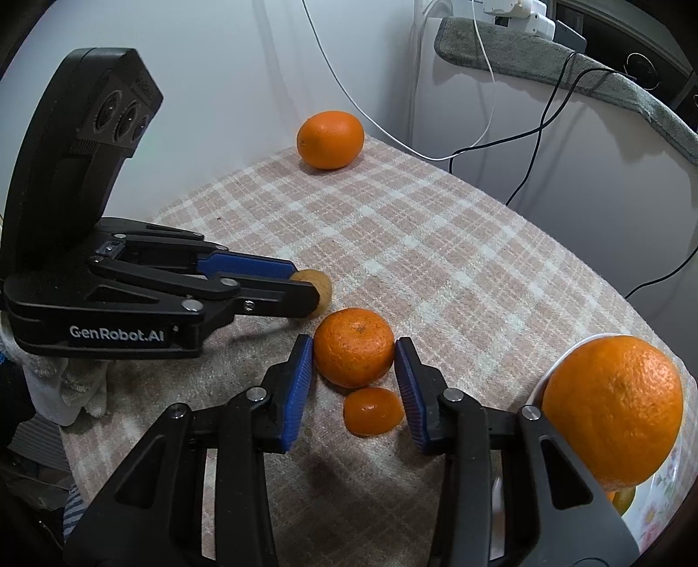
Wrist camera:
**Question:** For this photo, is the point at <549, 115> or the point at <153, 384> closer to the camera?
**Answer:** The point at <153, 384>

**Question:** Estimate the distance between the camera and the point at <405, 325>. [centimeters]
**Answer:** 16 centimeters

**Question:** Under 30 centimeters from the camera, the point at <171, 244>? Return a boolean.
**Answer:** True

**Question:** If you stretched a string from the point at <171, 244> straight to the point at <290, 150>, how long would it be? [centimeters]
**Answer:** 24 centimeters

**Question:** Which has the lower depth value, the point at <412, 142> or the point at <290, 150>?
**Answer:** The point at <290, 150>

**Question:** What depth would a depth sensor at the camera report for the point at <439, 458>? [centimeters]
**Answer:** 11 centimeters

